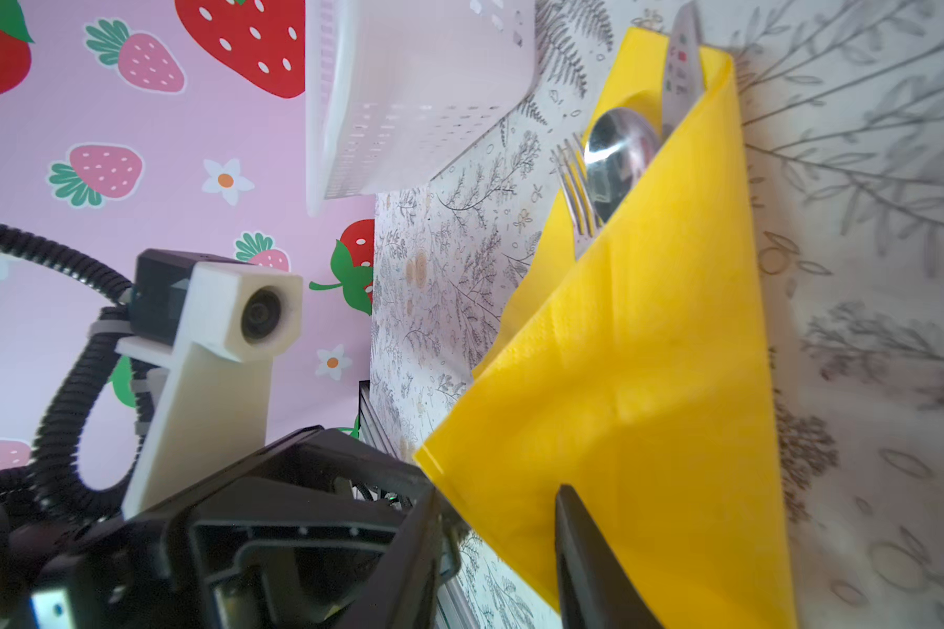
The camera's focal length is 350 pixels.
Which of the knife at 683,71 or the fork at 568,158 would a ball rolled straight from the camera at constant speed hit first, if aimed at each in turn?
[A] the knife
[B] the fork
A
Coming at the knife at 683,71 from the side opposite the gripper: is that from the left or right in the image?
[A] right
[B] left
A
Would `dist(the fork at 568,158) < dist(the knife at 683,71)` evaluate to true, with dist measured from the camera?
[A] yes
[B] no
B
